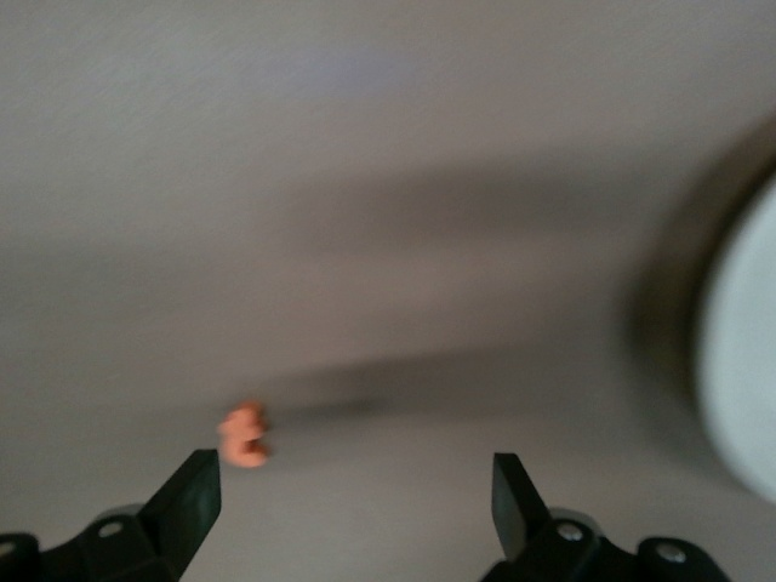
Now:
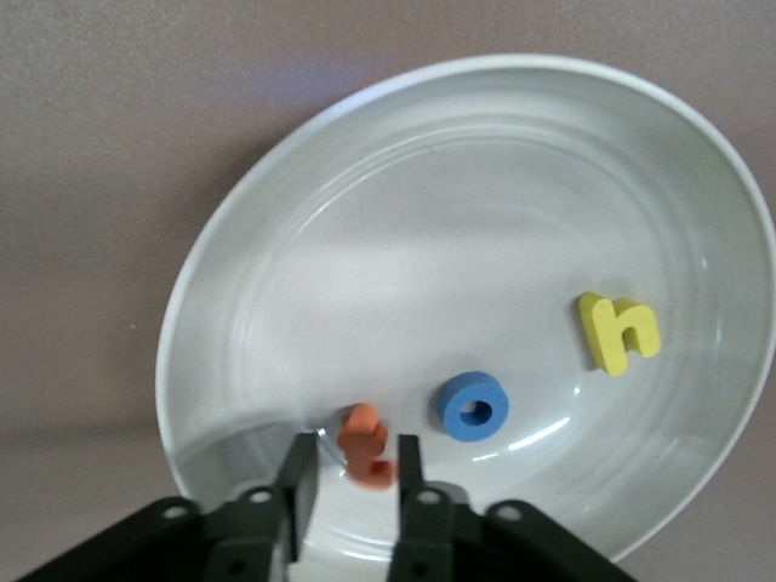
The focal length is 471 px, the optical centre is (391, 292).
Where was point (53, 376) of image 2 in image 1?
[579, 312]
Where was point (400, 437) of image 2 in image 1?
on the gripper
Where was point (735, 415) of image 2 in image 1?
out of view
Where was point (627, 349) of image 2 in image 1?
out of view
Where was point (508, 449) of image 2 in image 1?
out of view
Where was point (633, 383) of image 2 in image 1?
out of view
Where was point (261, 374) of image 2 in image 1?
[740, 303]
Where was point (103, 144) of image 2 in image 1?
[658, 135]
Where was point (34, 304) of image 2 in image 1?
[582, 257]
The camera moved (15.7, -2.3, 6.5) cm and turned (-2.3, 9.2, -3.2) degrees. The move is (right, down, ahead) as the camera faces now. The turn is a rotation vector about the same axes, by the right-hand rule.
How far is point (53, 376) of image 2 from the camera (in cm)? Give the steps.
Match in image 1: (579, 312)
Lens distortion: small
Corrected for the turn = (579, 312) rotated by (2.3, -9.2, 3.2) degrees = (495, 300)
Parallax in x = 495 - 53 = 442 px
Pixels from centre = 495 - 391 = 104 px
Depth = (focal length * move right - pixels from centre * move ahead) / parallax = (471 * 15.7 - 104 * 6.5) / 442 = (7394.7 - 676) / 442 = 6718.7 / 442 = 15.2 cm
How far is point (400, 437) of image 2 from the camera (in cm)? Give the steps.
Match in image 1: it moves with the camera, so can't triangulate
Estimated depth ~ 15.5 cm
